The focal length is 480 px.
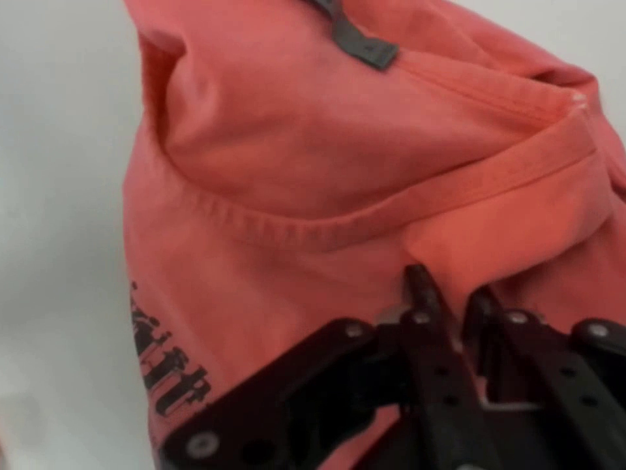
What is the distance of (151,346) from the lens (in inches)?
8.45

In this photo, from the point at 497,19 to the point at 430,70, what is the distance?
4.9cm

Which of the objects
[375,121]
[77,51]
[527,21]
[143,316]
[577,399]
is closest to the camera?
[577,399]

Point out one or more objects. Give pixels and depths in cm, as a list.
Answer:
- shirt [321, 157]: 14.5 cm
- collar [334, 236]: 15.3 cm
- dark tag [366, 48]: 15.5 cm

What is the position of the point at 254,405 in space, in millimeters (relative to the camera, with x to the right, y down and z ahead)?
(-11, 33, 95)

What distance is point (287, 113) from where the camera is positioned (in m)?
0.14

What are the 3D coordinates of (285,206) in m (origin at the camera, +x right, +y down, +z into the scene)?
(-0.008, -0.009, 0.152)

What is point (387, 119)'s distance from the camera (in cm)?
14.4

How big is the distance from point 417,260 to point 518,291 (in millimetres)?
41

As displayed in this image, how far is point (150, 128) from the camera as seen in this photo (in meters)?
0.16

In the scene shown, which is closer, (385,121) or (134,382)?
(385,121)

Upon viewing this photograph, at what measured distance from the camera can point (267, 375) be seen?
0.342 ft

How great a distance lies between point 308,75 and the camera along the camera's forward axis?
0.473 feet

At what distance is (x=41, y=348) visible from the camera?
33.3 centimetres

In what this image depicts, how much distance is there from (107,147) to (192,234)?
129mm

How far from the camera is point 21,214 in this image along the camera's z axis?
30.3 cm

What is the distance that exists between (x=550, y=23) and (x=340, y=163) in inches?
3.91

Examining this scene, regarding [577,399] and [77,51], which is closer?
[577,399]
